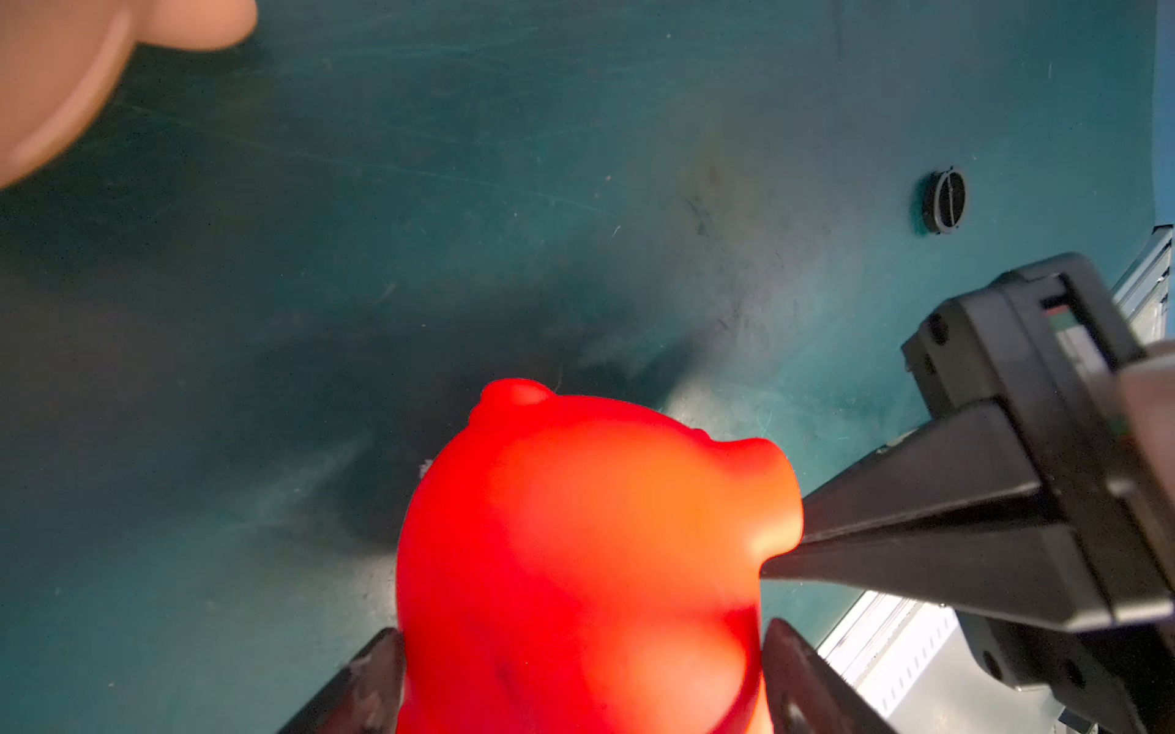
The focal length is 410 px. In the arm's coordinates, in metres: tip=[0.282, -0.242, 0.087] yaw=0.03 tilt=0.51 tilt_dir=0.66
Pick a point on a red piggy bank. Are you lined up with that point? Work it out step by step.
Red piggy bank: pixel (593, 528)
Where the gripper would land: (582, 613)
Error right in the picture ≈ 0.002 m
Error up in the picture ≈ 0.021 m
Picture right, in the arm's axes = (cos(yaw), sin(yaw)) = (cos(0.03), sin(0.03)) = (1.000, 0.030)
Picture up, in the arm's axes = (-sin(yaw), cos(yaw)) = (-0.030, 1.000)
Move = error right × picture right + error up × picture up = 0.002 × (1.000, 0.030) + 0.021 × (-0.030, 1.000) = (0.001, 0.021) m
Target = tip + move = (0.282, -0.242) + (0.001, 0.021) = (0.283, -0.221) m
Length of the move = √(0.001² + 0.021²) = 0.021 m
Lined up (within 0.02 m)? 0.021 ≥ 0.02, so no
